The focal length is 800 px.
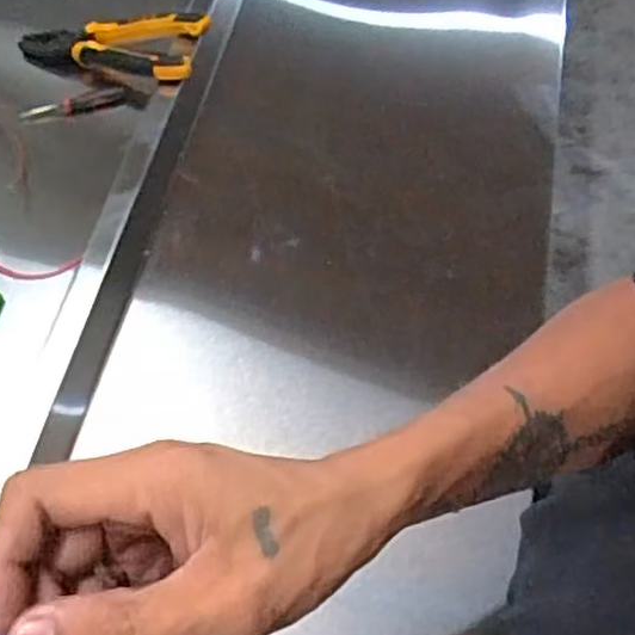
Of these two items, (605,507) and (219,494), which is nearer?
(219,494)

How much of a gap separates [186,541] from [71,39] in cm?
50.7

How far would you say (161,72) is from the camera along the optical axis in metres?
0.610

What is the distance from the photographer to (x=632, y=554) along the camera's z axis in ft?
1.443

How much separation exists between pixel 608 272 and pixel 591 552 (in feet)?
4.444

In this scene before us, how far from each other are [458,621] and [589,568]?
12.82 inches

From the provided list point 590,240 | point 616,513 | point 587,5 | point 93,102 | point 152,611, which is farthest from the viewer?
point 587,5

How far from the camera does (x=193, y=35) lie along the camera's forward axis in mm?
637

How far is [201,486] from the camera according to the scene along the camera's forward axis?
0.272m

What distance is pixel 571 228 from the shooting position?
174.2 cm

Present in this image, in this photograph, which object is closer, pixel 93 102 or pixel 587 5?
pixel 93 102

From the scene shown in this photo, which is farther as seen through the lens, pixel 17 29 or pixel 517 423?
pixel 17 29

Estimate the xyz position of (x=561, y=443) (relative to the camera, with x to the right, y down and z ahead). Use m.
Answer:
(0.115, 0.059, 0.386)

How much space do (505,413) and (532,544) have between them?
155 mm

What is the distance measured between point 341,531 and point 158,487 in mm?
67

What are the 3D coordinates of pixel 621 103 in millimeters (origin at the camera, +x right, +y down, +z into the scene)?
(725, -513, 1912)

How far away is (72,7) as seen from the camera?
29.41 inches

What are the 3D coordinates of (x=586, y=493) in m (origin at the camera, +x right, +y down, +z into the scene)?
(0.149, 0.097, 0.456)

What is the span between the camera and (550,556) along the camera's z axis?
466 millimetres

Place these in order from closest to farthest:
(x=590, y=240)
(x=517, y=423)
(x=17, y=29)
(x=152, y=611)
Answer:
(x=152, y=611)
(x=517, y=423)
(x=17, y=29)
(x=590, y=240)

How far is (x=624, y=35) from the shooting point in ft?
6.597

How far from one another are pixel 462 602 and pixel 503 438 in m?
0.446

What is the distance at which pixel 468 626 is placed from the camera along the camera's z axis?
2.450ft
